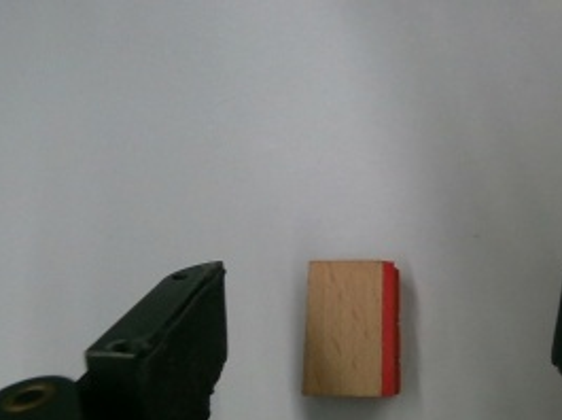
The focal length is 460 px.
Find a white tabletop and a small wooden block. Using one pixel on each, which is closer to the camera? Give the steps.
White tabletop: at (215, 128), depth: about 15.8 cm
Small wooden block: at (350, 327), depth: about 12.0 cm
Depths: 12.0 < 15.8
Answer: small wooden block
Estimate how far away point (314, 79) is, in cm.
16.0
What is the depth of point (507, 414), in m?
0.125
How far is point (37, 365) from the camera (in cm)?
13.9
